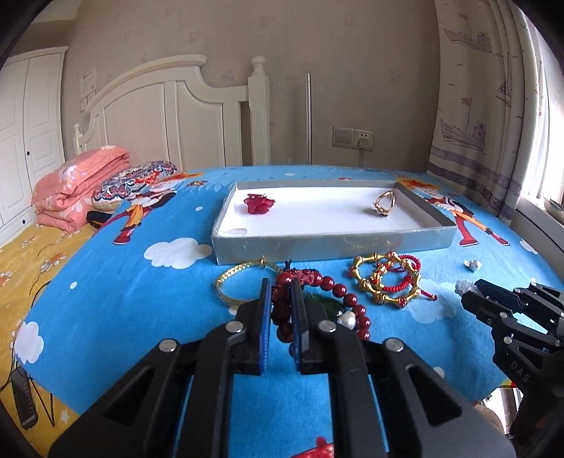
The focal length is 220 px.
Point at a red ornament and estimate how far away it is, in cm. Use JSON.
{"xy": [259, 204], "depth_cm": 29.7}
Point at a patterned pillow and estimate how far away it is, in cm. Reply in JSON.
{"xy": [124, 186], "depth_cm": 58.9}
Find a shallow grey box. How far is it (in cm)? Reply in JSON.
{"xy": [232, 250], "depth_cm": 20.6}
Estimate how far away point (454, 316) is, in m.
0.138
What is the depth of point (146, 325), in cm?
14.3
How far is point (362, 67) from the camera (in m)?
0.663
